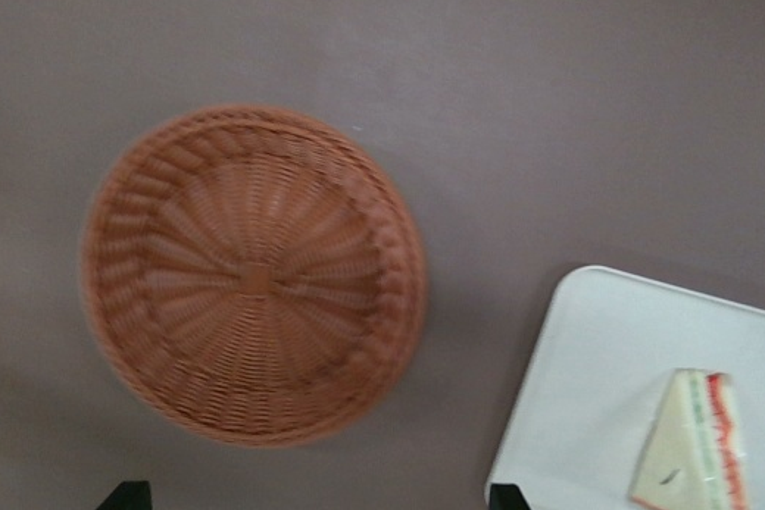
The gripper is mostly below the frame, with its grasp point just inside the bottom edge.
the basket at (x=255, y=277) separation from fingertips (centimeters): 37.3
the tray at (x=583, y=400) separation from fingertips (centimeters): 43.7
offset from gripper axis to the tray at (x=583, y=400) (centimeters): 21.9 right; 9.9 down
